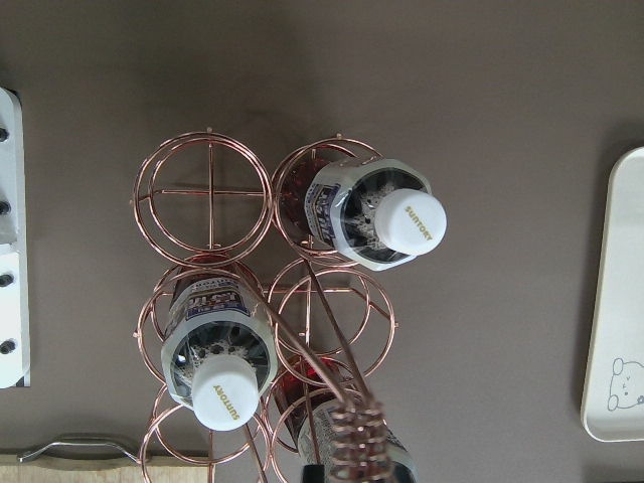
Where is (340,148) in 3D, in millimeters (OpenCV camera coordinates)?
(16, -84, 410)

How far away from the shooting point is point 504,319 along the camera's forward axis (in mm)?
466

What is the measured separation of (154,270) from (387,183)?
25.2 cm

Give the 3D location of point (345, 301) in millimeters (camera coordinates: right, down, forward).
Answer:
(22, 54, 445)

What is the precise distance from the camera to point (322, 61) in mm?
406

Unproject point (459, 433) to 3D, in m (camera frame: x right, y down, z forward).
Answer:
(0.141, 0.195, 0.482)

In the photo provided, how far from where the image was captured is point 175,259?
15.53 inches

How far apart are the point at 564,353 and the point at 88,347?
18.29 inches

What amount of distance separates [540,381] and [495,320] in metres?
0.087

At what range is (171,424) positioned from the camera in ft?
1.461

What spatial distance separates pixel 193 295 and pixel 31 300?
0.196 m

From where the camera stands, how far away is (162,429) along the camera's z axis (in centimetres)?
44.5

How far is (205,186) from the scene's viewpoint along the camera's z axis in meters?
0.413

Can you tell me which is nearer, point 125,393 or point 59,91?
point 59,91

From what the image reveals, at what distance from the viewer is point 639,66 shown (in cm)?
43.8

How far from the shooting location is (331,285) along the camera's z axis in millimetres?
440

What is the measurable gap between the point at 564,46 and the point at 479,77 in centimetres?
8.5

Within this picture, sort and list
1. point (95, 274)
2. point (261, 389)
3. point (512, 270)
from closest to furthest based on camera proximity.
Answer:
point (261, 389), point (95, 274), point (512, 270)

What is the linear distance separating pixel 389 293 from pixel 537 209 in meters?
0.164

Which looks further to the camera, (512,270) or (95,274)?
(512,270)

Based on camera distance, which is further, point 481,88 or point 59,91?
point 481,88

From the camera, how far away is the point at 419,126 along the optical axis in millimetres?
425

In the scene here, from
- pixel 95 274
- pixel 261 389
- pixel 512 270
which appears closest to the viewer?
pixel 261 389
